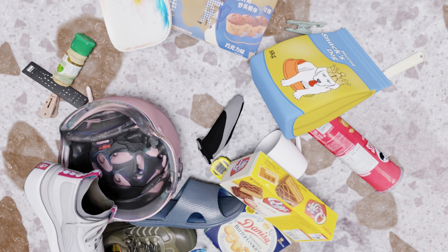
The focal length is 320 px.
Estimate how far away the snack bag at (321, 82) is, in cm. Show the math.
Edges: (266, 105), (365, 51)
True span ≈ 20.9 cm
Apparent span = √((365 − 266)² + (105 − 51)²) = 113 px
Distance from the camera = focal length × true span / apparent span = 320 × 20.9 / 113 = 59.2 cm
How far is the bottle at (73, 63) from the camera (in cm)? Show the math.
Edges: (87, 36), (60, 85)
True span ≈ 11.5 cm
Apparent span = √((87 − 60)² + (85 − 36)²) = 56 px
Distance from the camera = focal length × true span / apparent span = 320 × 11.5 / 56 = 65.7 cm
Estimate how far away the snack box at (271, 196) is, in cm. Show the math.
Edges: (230, 162), (332, 239)
True span ≈ 26.4 cm
Apparent span = √((332 − 230)² + (239 − 162)²) = 128 px
Distance from the camera = focal length × true span / apparent span = 320 × 26.4 / 128 = 66.0 cm
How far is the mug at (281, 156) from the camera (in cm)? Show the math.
Edges: (263, 137), (307, 166)
True span ≈ 11.0 cm
Apparent span = √((307 − 263)² + (166 − 137)²) = 53 px
Distance from the camera = focal length × true span / apparent span = 320 × 11.0 / 53 = 66.4 cm
